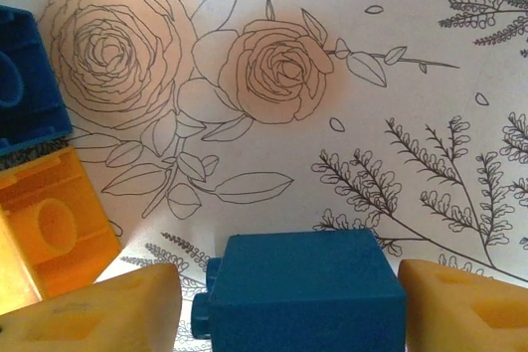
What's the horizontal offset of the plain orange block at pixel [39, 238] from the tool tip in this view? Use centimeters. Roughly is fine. left 5 cm
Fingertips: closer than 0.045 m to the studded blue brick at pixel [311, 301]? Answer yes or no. yes
